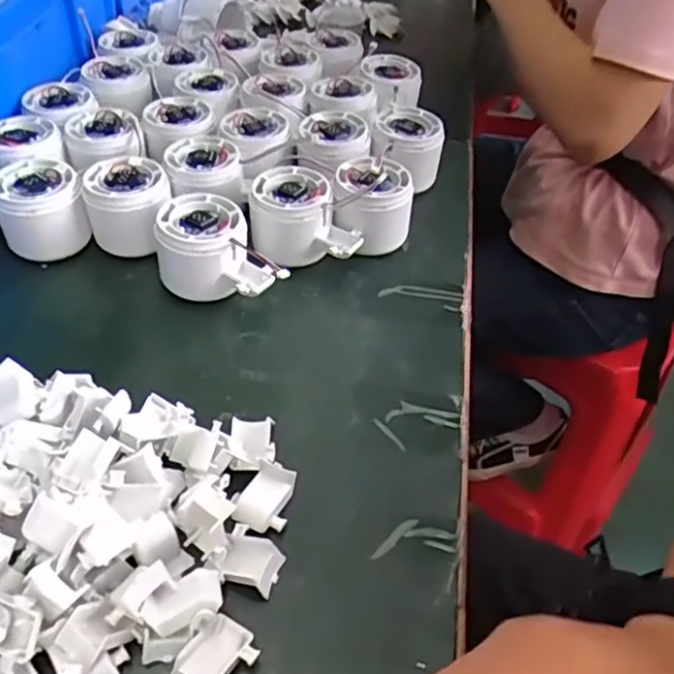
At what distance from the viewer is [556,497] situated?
1009mm

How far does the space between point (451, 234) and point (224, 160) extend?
0.606ft

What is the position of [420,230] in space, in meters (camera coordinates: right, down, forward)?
(0.065, -0.082, 0.498)

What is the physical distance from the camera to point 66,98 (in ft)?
1.703

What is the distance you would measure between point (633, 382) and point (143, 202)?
0.691 metres

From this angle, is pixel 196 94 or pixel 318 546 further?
pixel 196 94

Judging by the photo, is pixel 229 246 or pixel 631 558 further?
pixel 631 558

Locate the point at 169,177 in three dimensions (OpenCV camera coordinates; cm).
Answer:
(-11.9, -11.3, 45.6)

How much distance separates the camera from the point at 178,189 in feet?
1.501

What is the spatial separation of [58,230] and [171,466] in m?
0.199

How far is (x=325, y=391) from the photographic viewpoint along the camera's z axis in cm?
38.1

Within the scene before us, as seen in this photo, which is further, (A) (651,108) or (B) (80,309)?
(A) (651,108)

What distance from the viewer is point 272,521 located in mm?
317

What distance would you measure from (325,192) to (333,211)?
0.014m

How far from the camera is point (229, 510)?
0.291 meters

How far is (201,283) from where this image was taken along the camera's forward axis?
16.49 inches

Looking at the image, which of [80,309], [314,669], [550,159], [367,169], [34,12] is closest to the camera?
[314,669]

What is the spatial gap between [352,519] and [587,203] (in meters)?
0.540

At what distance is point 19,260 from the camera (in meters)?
0.451

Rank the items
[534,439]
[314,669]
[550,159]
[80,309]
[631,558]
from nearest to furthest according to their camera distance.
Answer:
[314,669], [80,309], [550,159], [534,439], [631,558]

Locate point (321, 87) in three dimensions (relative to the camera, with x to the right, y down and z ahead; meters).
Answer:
(-0.013, -0.214, 0.551)

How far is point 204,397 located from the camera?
379mm

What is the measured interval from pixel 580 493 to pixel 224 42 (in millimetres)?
821
